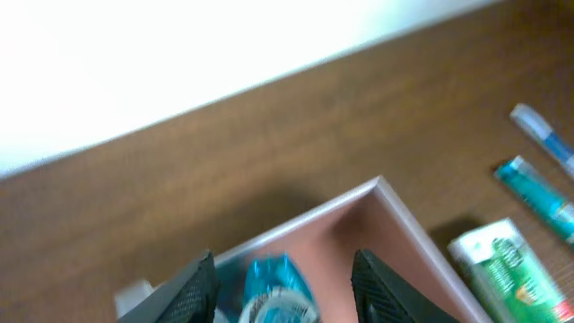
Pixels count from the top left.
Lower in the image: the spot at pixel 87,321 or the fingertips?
The spot at pixel 87,321 is lower in the image.
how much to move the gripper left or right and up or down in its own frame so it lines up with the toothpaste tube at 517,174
The gripper should go 25.6 cm right and 8.2 cm down.
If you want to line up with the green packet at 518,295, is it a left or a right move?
Right, that's it.
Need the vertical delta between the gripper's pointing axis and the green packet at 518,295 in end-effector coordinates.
13.7 cm down in the wrist view.
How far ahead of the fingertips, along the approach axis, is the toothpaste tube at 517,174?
About 21.3 cm, forward only.
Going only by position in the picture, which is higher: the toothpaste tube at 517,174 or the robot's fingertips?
The toothpaste tube at 517,174 is higher in the picture.
